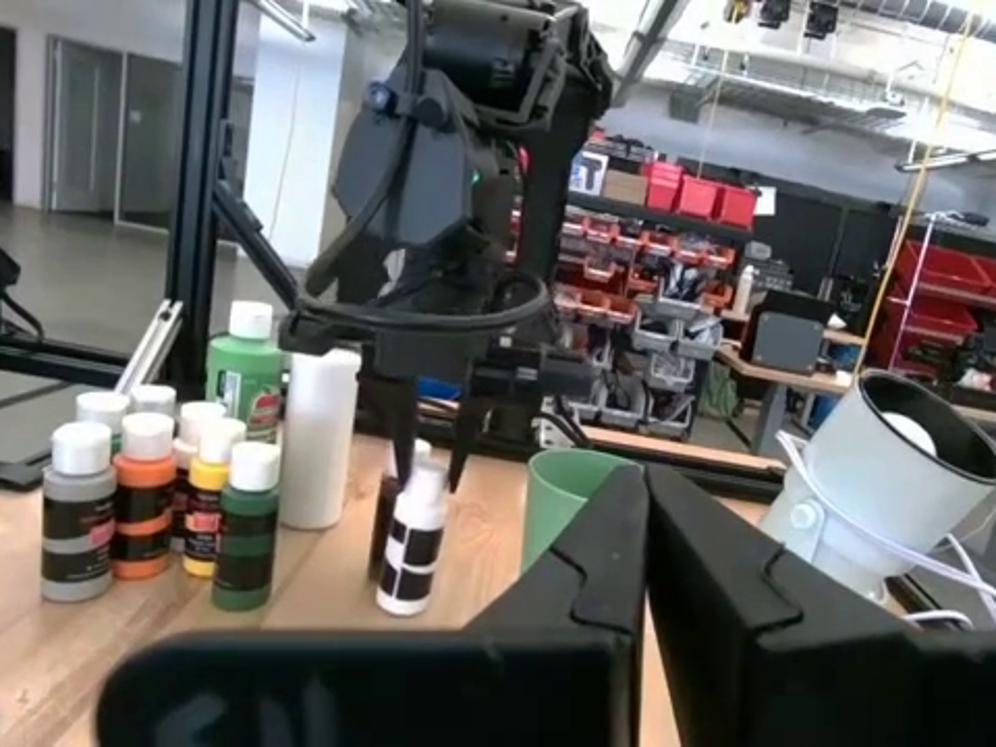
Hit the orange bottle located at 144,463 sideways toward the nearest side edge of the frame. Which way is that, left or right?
Left.

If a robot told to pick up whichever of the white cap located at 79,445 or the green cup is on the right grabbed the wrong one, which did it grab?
The white cap.

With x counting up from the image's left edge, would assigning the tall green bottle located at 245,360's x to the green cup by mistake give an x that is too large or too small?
Too small.

